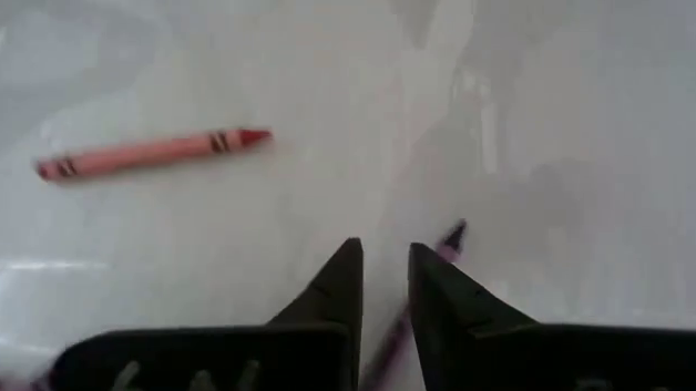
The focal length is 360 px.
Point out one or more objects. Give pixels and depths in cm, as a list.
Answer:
- red crayon [149, 154]: 14.9 cm
- purple crayon [452, 236]: 14.1 cm

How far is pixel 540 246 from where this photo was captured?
140 millimetres

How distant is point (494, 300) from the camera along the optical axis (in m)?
0.07

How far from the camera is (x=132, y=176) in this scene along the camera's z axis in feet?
0.48

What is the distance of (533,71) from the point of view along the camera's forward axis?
16.8 centimetres

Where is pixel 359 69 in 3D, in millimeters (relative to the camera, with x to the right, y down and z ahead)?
(5, -58, 167)

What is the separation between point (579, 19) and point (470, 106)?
8.0cm

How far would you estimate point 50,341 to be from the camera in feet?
0.40

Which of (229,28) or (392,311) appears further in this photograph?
(229,28)

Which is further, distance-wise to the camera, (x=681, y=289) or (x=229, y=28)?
(x=229, y=28)

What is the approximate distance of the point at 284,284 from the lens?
133 millimetres

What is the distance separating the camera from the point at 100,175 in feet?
0.48

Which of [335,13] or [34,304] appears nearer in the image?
[34,304]

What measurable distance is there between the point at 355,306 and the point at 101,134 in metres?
0.14

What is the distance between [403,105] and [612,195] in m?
0.10

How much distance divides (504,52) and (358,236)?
0.12 metres

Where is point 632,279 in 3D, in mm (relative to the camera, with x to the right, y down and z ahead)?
(110, 33, 137)

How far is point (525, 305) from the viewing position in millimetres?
132
